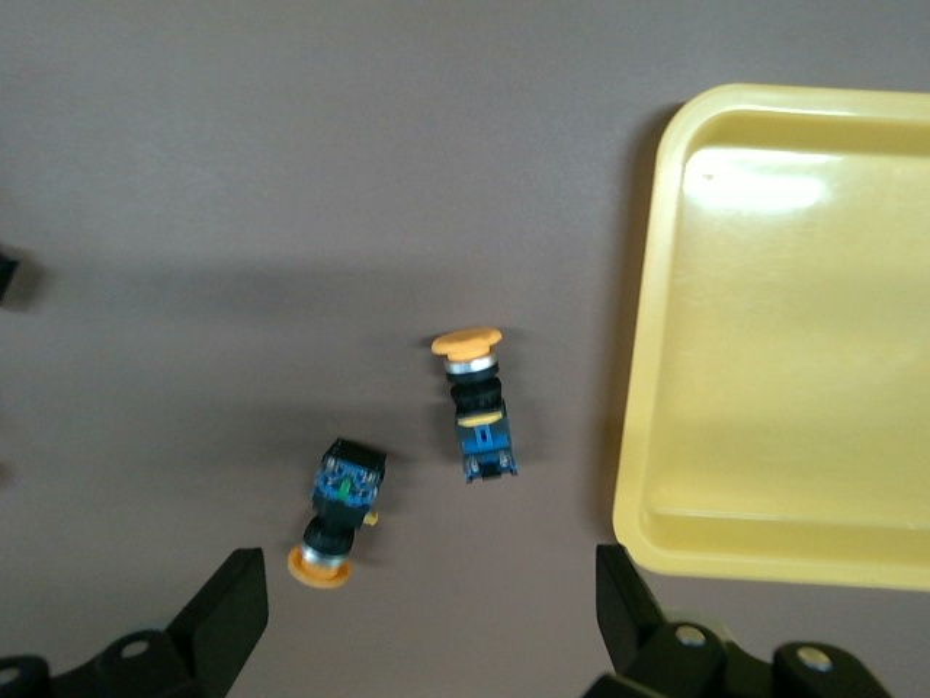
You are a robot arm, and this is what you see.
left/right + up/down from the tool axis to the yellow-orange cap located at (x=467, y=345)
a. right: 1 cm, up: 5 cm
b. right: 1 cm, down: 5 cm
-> a.
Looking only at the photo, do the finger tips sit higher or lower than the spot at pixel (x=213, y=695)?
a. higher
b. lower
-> a.
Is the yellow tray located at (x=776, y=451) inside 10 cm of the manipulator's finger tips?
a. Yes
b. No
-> b.
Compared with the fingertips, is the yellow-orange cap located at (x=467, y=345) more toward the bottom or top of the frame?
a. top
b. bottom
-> a.
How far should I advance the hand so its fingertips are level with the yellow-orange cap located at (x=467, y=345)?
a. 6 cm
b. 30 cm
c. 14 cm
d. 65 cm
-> c.
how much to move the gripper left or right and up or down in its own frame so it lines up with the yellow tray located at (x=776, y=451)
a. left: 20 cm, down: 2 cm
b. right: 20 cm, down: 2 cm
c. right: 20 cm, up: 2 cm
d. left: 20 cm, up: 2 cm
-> b.
